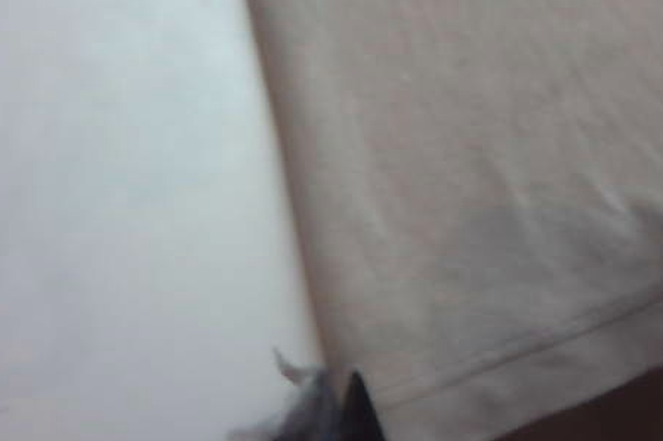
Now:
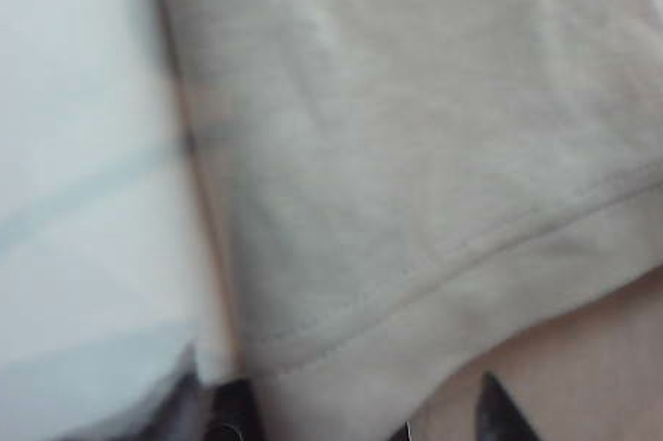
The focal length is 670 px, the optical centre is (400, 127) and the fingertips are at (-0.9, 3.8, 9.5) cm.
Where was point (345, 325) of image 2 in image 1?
[402, 394]
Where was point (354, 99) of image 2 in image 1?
[400, 264]
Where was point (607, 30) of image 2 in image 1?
[571, 217]
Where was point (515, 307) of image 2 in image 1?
[525, 401]
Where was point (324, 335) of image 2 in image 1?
[389, 399]
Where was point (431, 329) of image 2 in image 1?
[462, 408]
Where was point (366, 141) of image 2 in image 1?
[408, 287]
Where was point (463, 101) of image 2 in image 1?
[471, 264]
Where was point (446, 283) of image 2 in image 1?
[469, 378]
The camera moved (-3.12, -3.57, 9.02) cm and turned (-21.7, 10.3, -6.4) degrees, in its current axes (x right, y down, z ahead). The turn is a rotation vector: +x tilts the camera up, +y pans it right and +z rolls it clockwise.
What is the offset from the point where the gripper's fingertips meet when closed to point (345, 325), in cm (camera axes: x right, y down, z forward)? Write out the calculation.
Match in image 1: (402, 394)
Lens distortion: small
Without the rotation = (402, 394) rotated by (21.7, -10.3, 6.4) degrees = (269, 121)
Shift in y = 121 - 325 = -204 px
Pixels from centre = 121 - 127 = -6 px
Depth = (focal length * move down - pixels from centre * move ahead) / shift = (670 * (-3.57) - (-6) * 9.02) / (-204) = (-2391.9 - (-54.12)) / (-204) = -2337.78 / (-204) = 11.5 cm
Right of the camera = (x - centre x) * depth / focal length = (345 - 400) * 11.5 / 670 = -0.9 cm
Down from the camera = (y - centre y) * depth / focal length = (325 - 127) * 11.5 / 670 = 3.4 cm
Offset = (right, down, depth) - fingertips = (-0.9, 3.4, 11.5) - (-0.9, 3.8, 9.5) = (0.0, -0.4, 2.0) cm
Between the fingers? no
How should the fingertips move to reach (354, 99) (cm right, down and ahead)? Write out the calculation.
Match in image 1: (400, 264)
Lens distortion: small
Without the rotation = (400, 264) rotated by (21.7, -10.3, 6.4) degrees = (276, -1)
Shift in y = -1 - 99 = -100 px
Pixels from centre = -1 - 127 = -128 px
Depth = (focal length * move down - pixels from centre * move ahead) / shift = (670 * (-3.57) - (-128) * 9.02) / (-100) = (-2391.9 - (-1154.56)) / (-100) = -1237.34 / (-100) = 12.4 cm
Right of the camera = (x - centre x) * depth / focal length = (354 - 400) * 12.4 / 670 = -0.9 cm
Down from the camera = (y - centre y) * depth / focal length = (99 - 127) * 12.4 / 670 = -0.5 cm
Offset = (right, down, depth) - fingertips = (-0.9, -0.5, 12.4) - (-0.9, 3.8, 9.5) = (0.0, -4.3, 2.9) cm
Between the fingers? no
